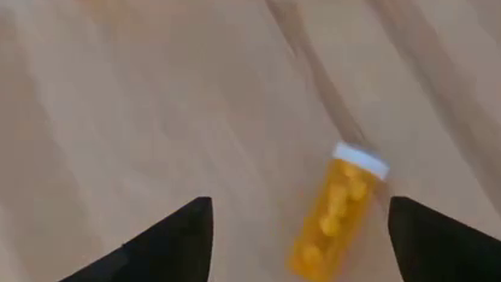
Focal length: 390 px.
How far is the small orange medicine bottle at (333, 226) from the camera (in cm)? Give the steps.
Real size ≈ 6.5 cm
Endpoints: (312, 280), (365, 150)
Apparent size = √((365 - 312)² + (280 - 150)²) = 140 px
Depth = focal length · real size / apparent size = 390 · 6.5 / 140 = 18.1 cm
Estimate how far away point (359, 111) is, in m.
0.20
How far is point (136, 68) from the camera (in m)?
0.22
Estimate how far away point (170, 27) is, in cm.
22.4
